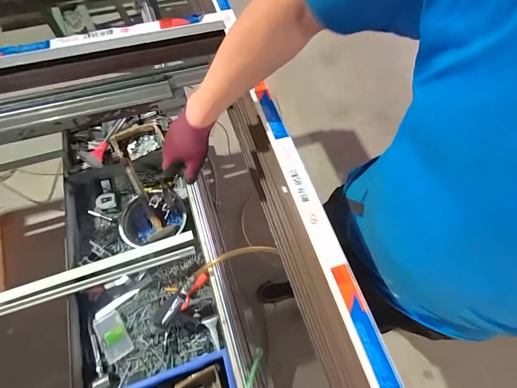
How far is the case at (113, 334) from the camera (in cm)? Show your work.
Endpoints: (104, 316), (122, 358)
Real span ~ 12.9 cm
Span in the image = sqrt((122 - 104)**2 + (358 - 316)**2) = 46 px
Focal length ~ 290 px
Depth = focal length * real span / span in the image = 290 * 12.9 / 46 = 81.3 cm
